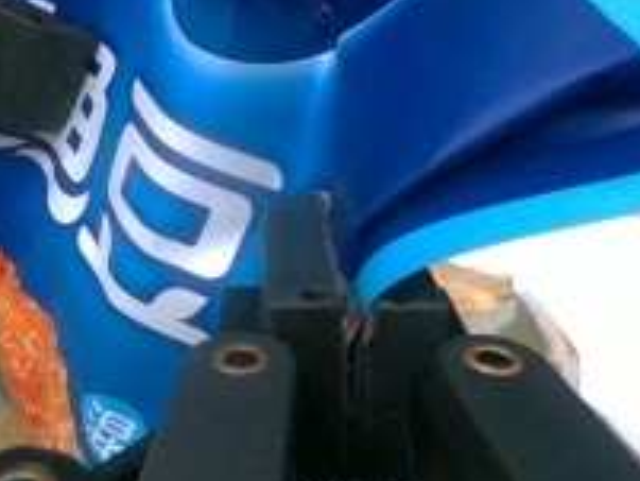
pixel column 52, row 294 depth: 14.0 cm.
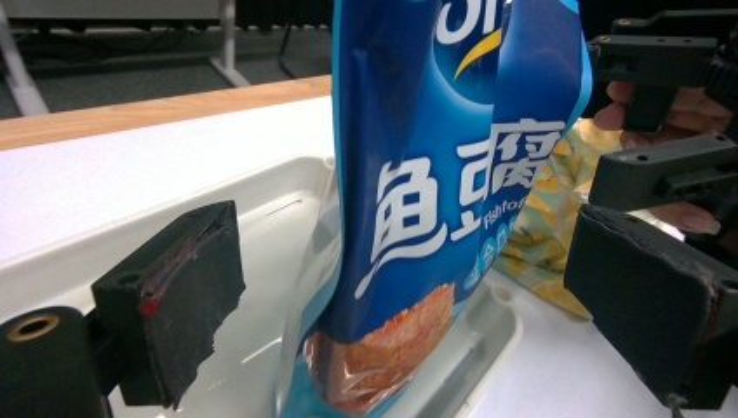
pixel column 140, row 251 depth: 7.1 cm.
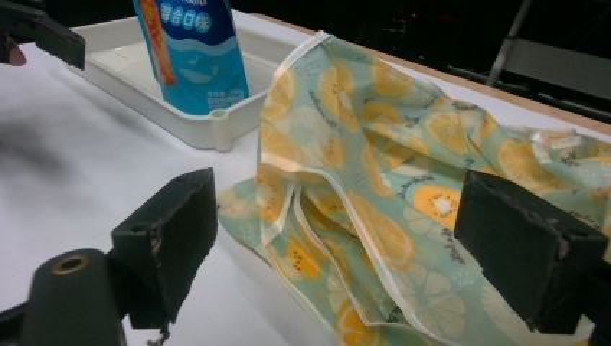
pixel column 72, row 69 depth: 39.9 cm.
